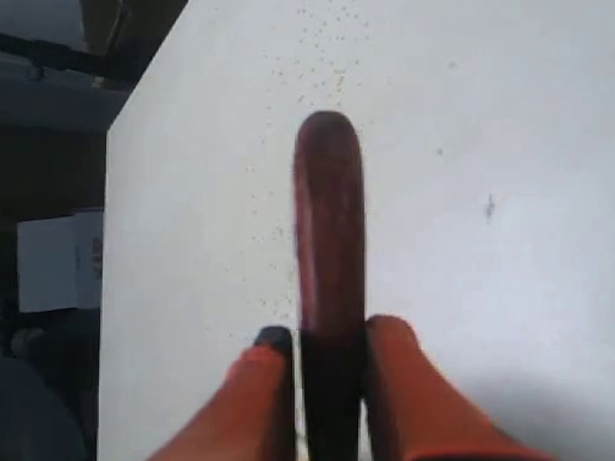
From the viewpoint of this photo, point <62, 77> is 123.5cm away.
The photo places point <492, 362> at a depth of 16.8cm.
Point <607, 158> sits 14.1cm from the camera.
Point <383, 214> sits 21.5cm from the camera.
